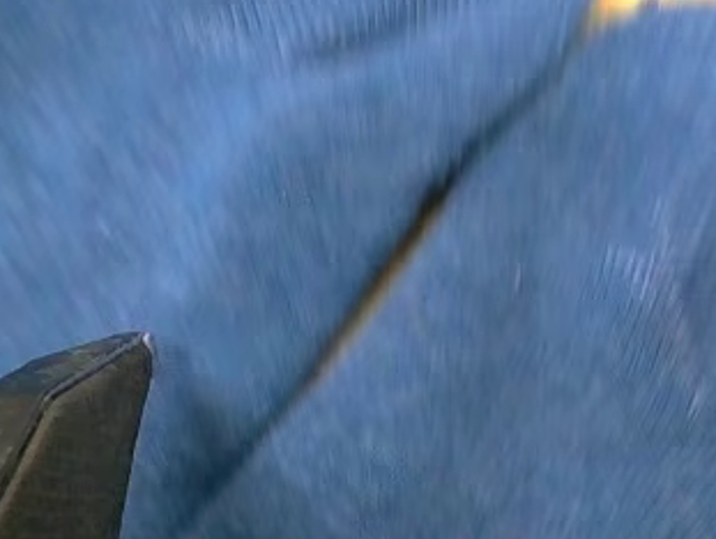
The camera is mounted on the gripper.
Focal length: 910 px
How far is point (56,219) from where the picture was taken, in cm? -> 11.7 cm
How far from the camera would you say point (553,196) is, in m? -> 0.118 m
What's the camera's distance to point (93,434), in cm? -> 8.3 cm
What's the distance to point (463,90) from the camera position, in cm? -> 12.1 cm
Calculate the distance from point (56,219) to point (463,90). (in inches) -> 2.2 in
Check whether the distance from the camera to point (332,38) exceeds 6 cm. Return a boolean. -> true
